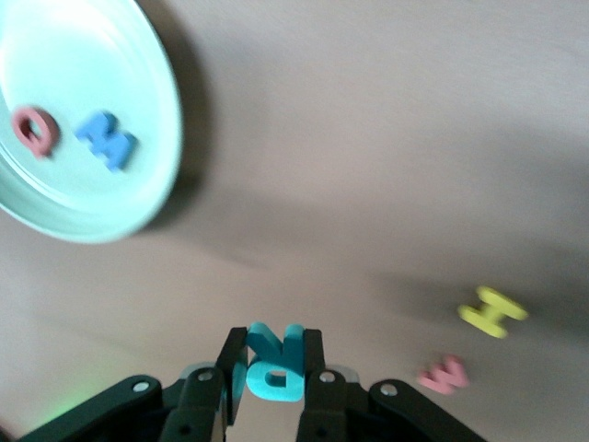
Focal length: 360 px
From the camera's point of view, is point <267, 330> more than 2.9 in away? Yes or no? Answer: yes
How much extra depth does point <142, 63> have over point <421, 21>? (Unit: inches) Tell me briefly. Answer: 1.4 in farther.
In this picture, how far from the camera is point <66, 264>? (Unit: inches) Tell me briefly. Answer: Maybe 12.9 in.
Say how far point <142, 63> is from point <179, 177>. (Unit: inches) Tell me briefly. Answer: Roughly 3.1 in.
I need to know if point <520, 325> is closer than 4.8 in to the camera. Yes or no? Answer: no
What's the spatial distance between point <323, 278> and point <520, 325>? (Unit: inches) Tell me briefly. Answer: Around 5.8 in, point to point.
